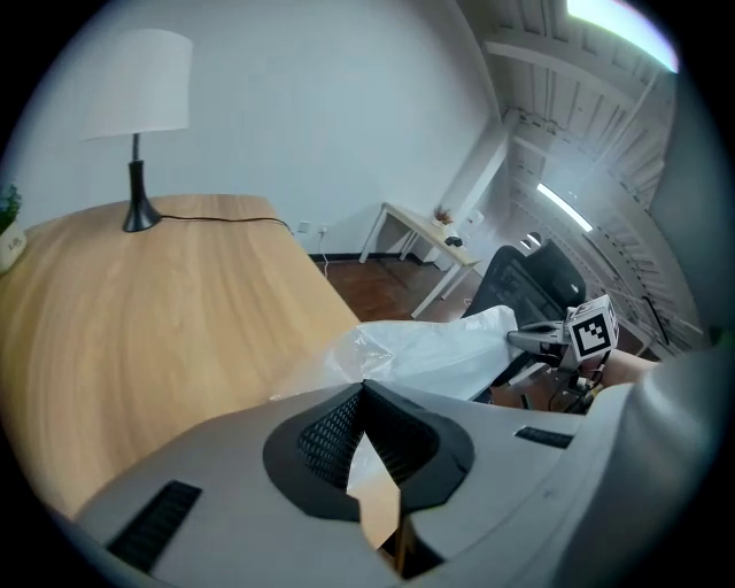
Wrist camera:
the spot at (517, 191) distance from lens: 290 cm
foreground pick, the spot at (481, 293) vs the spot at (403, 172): the spot at (481, 293)
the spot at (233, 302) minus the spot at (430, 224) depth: -155 cm
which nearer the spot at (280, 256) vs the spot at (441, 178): the spot at (280, 256)
